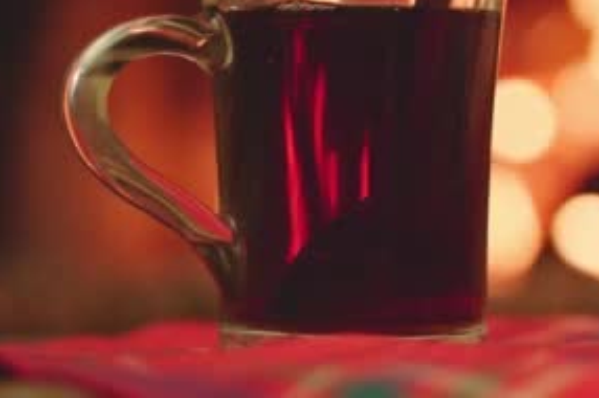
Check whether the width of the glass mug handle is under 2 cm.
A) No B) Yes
A
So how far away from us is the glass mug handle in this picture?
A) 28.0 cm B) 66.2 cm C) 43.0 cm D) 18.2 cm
B
